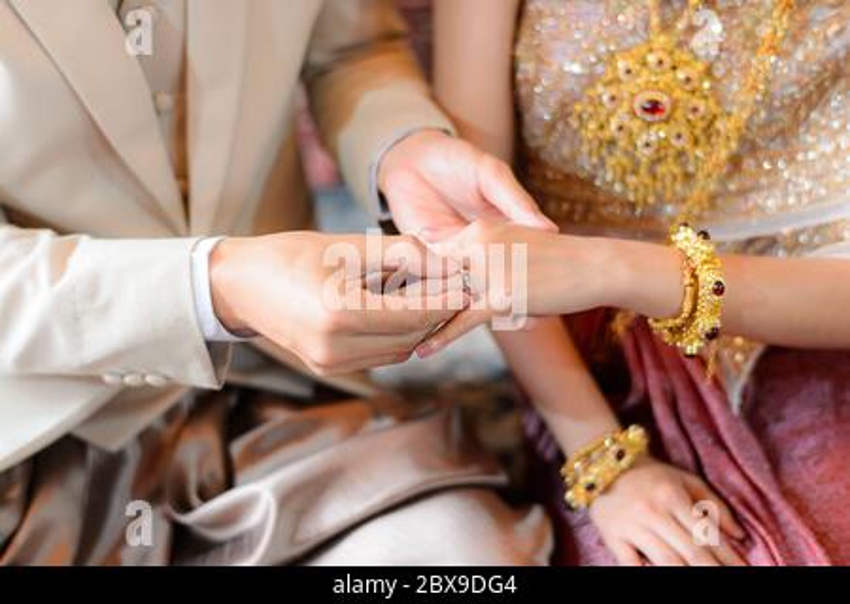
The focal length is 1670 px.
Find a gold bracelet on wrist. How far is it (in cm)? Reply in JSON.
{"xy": [696, 295], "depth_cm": 92.9}
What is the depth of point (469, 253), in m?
0.88
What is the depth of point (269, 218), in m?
1.08
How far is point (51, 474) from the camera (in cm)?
102.7
